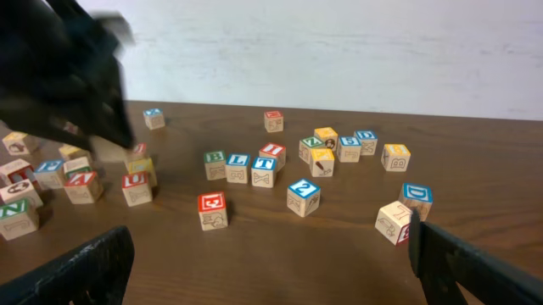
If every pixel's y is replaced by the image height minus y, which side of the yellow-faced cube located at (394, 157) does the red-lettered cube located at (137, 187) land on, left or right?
Left.
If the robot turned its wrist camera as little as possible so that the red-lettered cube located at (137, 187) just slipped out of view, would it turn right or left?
Right.
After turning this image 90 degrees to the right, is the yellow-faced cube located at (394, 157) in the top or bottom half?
Bottom.
